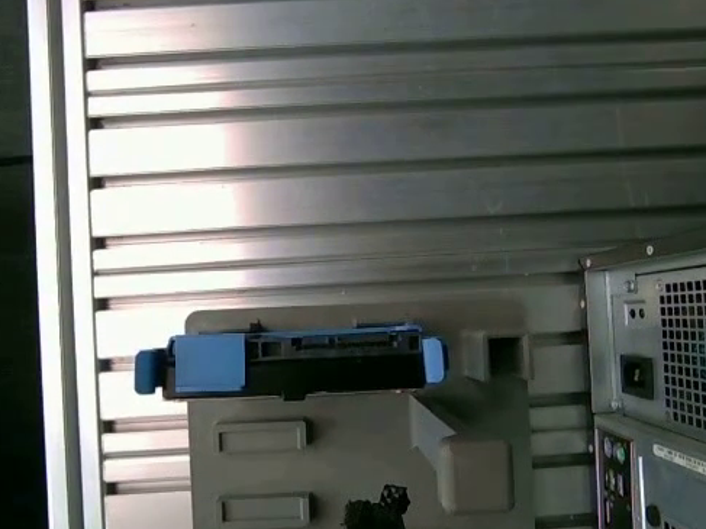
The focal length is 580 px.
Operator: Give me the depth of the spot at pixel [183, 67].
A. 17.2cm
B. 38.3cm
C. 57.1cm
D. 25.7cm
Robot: B
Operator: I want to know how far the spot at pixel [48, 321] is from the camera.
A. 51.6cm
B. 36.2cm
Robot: B
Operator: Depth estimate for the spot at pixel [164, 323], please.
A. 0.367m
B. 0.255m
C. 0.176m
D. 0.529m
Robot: A
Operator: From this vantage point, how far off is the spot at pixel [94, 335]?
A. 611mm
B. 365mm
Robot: B
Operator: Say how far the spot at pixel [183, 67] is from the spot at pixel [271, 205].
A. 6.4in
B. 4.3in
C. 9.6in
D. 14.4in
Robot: B
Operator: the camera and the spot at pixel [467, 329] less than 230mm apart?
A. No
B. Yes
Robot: A
